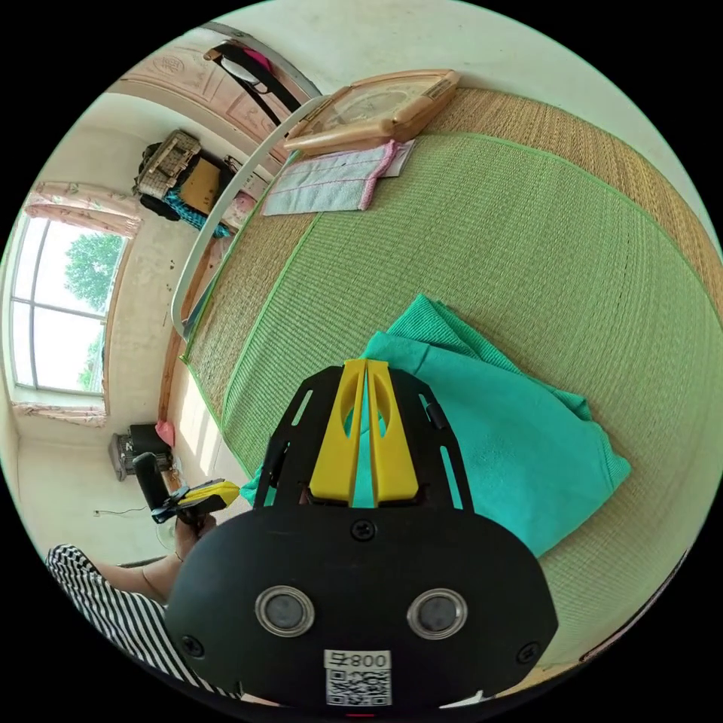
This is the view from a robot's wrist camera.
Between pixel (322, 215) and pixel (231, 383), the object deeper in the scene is pixel (231, 383).
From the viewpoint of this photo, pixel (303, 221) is 30.2 cm away.
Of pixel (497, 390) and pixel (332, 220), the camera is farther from pixel (332, 220).
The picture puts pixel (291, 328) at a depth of 28.1 cm.
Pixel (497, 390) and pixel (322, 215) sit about 34.0 cm from each other.
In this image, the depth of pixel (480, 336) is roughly 16.0 cm.
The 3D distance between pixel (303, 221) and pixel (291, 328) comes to 19.6 cm.
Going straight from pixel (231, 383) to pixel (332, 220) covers 32.2 cm.
